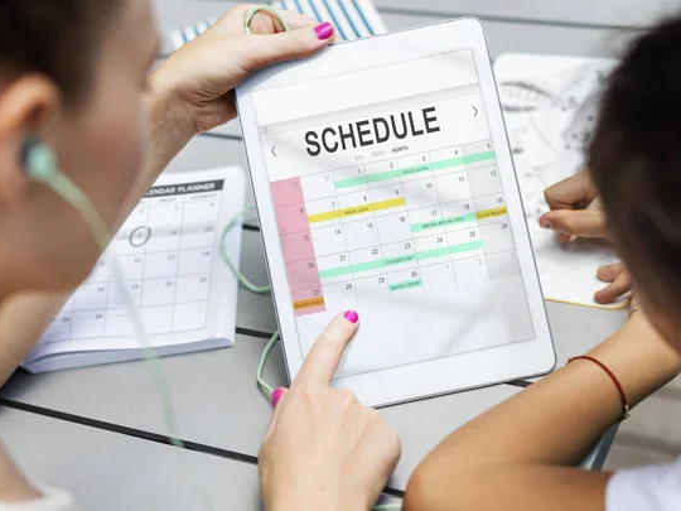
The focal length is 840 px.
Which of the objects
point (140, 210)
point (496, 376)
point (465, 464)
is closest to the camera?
point (465, 464)

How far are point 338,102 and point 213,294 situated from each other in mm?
246

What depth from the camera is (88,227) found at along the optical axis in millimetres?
557

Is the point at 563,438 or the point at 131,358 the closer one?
the point at 563,438

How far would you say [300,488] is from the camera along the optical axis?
65 cm

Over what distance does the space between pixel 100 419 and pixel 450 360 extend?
13.3 inches

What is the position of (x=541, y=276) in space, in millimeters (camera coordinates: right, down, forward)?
(211, 22, 877)

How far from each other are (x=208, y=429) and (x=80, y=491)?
122mm

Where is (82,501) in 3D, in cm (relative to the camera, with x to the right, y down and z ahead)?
(-22, 21, 73)

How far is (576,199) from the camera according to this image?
907mm

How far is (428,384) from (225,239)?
1.00 feet

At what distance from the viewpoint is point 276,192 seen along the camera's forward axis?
31.6 inches

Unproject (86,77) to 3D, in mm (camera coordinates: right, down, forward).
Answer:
(-152, -106, 504)

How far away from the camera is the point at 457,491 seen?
635 mm

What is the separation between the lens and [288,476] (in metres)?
0.66

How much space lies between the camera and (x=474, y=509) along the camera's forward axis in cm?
63

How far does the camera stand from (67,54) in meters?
0.48

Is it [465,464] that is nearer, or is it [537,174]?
[465,464]

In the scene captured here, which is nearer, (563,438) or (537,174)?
(563,438)

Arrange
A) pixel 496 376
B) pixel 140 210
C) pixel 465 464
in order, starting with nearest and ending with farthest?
pixel 465 464
pixel 496 376
pixel 140 210

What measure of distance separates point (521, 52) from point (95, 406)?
2.37 ft

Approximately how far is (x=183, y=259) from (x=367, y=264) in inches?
9.4

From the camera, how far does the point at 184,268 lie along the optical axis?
0.92m
